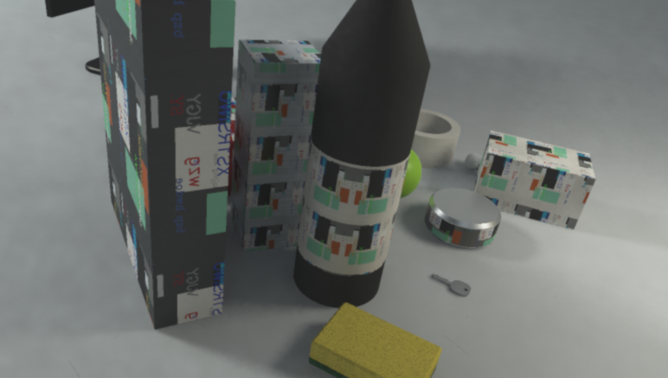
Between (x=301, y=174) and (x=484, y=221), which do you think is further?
(x=484, y=221)

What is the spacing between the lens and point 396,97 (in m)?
0.429

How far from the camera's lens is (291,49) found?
52.6 cm

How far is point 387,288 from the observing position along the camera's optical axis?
57.0 cm

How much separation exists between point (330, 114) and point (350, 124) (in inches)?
0.73

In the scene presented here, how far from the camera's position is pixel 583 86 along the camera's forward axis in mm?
1239

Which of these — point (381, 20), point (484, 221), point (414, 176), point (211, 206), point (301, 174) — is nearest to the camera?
point (381, 20)

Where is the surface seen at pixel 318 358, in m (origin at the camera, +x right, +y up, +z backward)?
(-0.012, -0.140, -0.463)

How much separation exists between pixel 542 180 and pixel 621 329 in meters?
0.202

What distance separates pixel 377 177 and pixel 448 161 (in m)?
0.382

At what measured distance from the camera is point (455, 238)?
640mm

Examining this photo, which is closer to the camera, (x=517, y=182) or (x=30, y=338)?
(x=30, y=338)

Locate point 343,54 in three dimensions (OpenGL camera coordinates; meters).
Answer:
(0.007, 0.101, -0.424)

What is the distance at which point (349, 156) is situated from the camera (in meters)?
0.454

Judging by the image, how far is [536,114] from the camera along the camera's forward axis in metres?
1.053

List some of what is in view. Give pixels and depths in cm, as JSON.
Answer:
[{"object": "can", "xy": [462, 218], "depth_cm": 63.7}, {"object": "bulb", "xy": [472, 161], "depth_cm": 80.6}, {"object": "key", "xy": [454, 285], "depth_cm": 58.2}, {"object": "sponge", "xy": [375, 355], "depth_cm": 45.6}]

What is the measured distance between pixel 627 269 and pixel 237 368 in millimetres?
467

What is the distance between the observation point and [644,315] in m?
0.589
